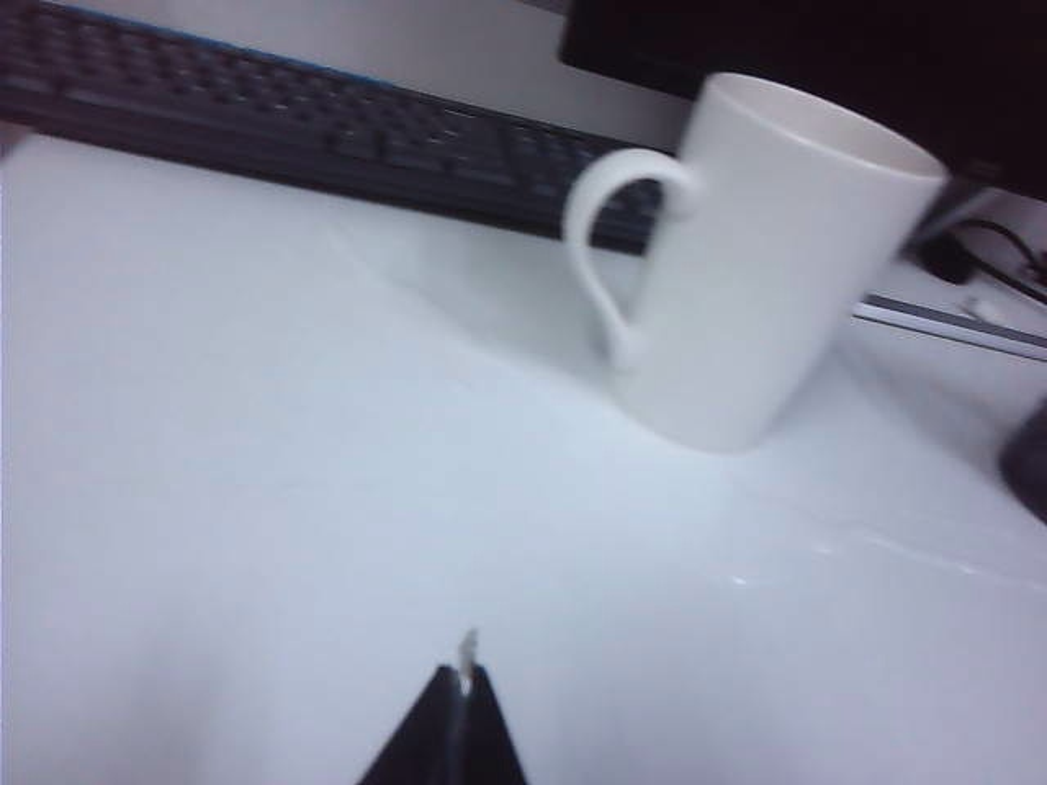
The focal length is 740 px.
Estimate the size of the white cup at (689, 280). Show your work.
True size ≈ 13.2 cm
Edges: (615, 382), (820, 100)
Size in pixels = √((820 - 615)² + (382 - 100)²) = 349 px
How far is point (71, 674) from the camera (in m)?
0.162
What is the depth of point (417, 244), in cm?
36.2
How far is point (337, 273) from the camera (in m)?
0.320
